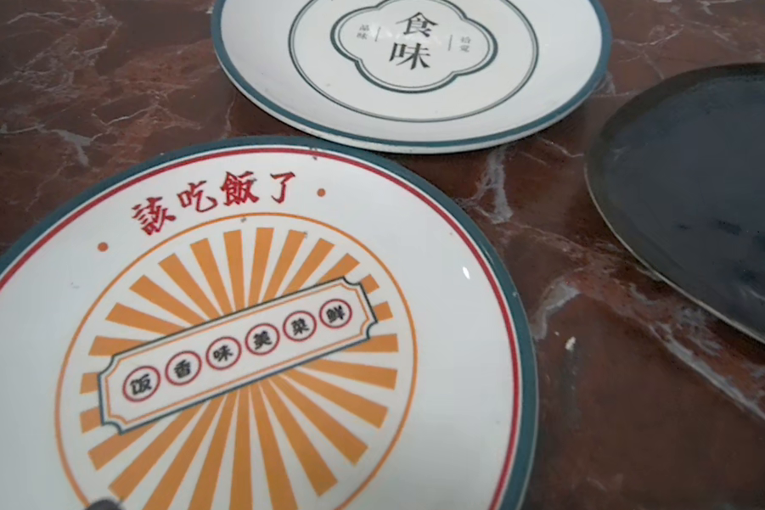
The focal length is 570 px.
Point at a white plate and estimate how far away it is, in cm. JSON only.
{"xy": [412, 36], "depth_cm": 31.4}
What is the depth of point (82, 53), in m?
0.299
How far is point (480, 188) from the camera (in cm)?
24.9
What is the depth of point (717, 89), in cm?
27.6
